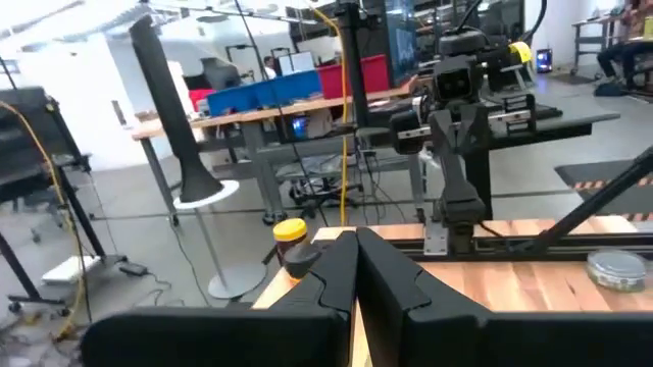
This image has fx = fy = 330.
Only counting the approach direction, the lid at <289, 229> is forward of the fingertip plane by 340 millimetres.
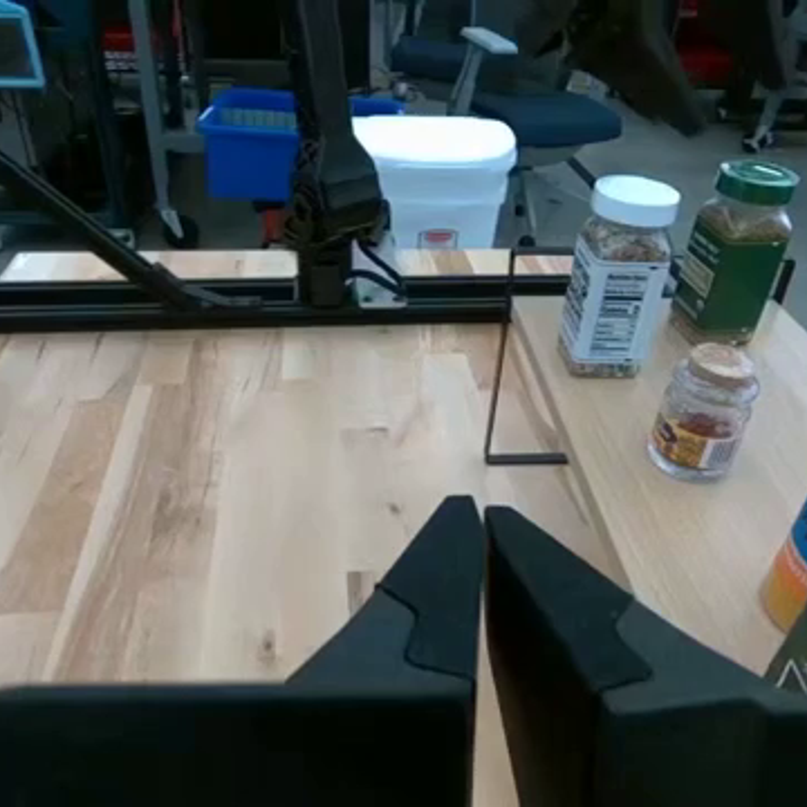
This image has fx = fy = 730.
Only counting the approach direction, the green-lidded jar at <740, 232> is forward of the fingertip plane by 337 millimetres.
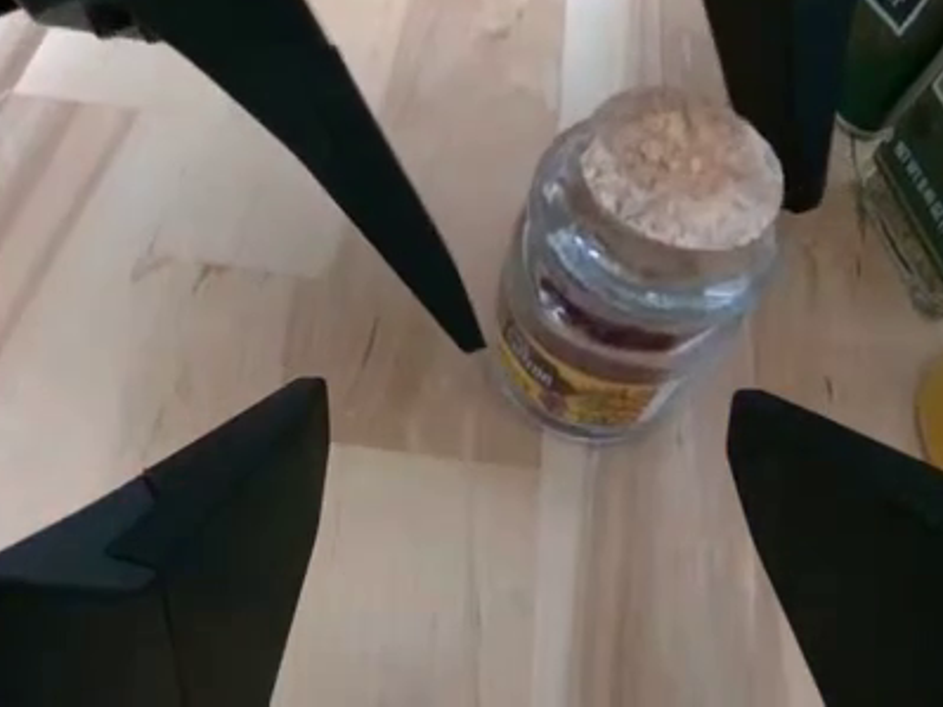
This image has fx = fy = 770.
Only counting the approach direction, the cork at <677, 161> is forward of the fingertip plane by 13 millimetres.
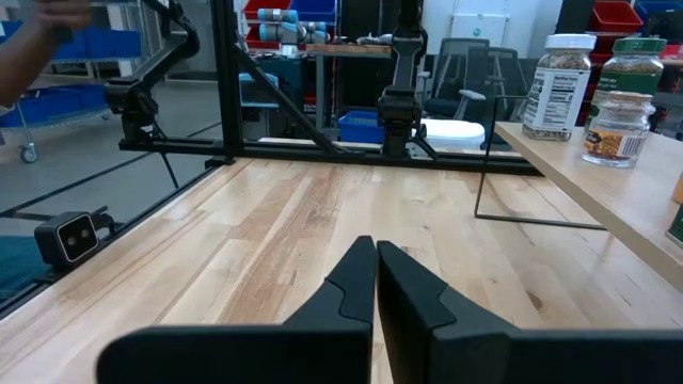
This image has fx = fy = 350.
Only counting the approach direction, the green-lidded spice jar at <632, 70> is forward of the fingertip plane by 306 millimetres.
